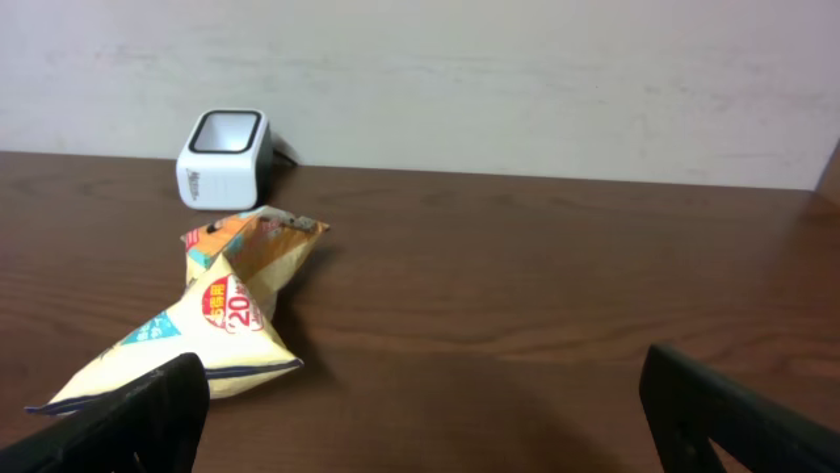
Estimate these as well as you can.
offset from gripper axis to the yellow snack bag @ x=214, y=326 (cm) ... left by 11, down by 7
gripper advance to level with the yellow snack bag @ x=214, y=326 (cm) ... 11
